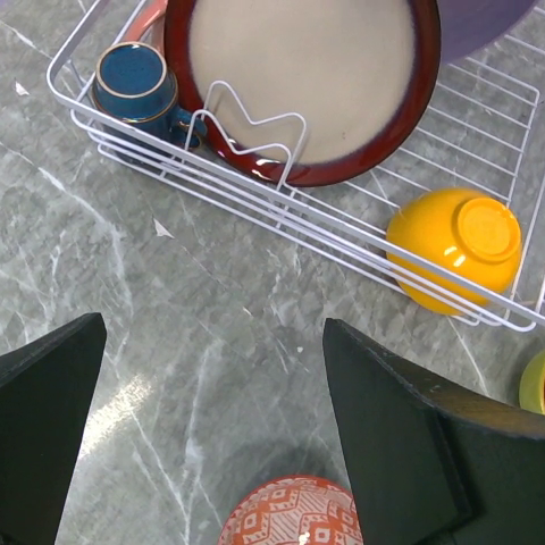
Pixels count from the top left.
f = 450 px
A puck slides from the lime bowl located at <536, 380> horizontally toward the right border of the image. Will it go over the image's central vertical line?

no

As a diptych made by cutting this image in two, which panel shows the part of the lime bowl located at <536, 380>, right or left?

right

